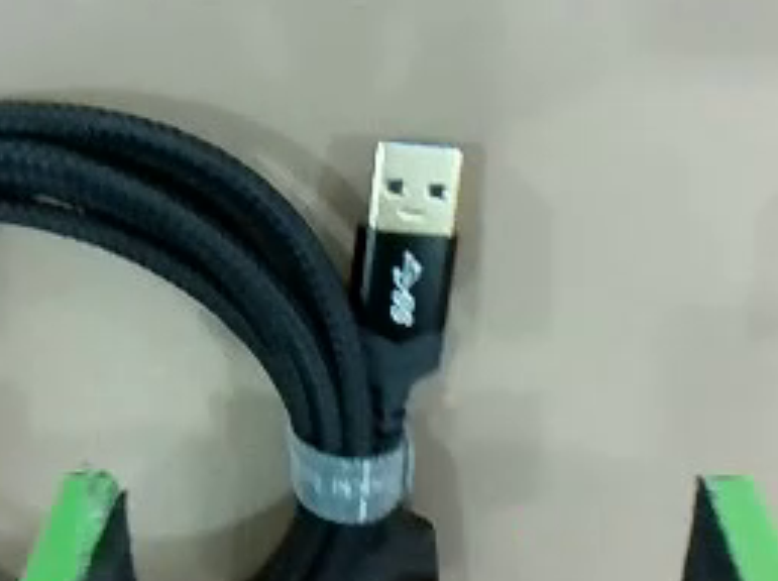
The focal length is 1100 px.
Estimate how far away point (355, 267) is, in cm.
15.9
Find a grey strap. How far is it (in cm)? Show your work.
Pixel: (343, 488)
Edge pixels: (292, 475), (410, 481)
Size in pixels = √((410 − 292)² + (481 − 475)²) = 118 px
Real size ≈ 1.8 cm
Distance from the camera = focal length × real size / size in pixels = 1100 × 1.8 / 118 = 16.8 cm
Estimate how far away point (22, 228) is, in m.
0.15
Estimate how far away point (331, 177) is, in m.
0.16
